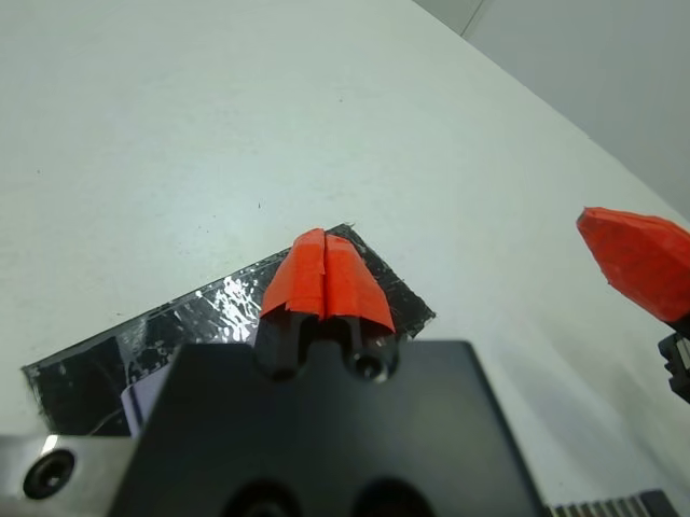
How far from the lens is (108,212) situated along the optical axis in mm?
129

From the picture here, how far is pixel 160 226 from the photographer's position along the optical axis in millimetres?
134

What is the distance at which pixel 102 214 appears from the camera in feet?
0.418

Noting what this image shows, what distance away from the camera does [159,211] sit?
13.8cm

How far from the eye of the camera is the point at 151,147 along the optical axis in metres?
0.156

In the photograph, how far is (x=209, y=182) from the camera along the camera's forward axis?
0.520 feet

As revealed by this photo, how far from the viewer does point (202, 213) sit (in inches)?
5.77

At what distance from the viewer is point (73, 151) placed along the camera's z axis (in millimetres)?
138

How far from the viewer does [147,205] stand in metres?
0.137
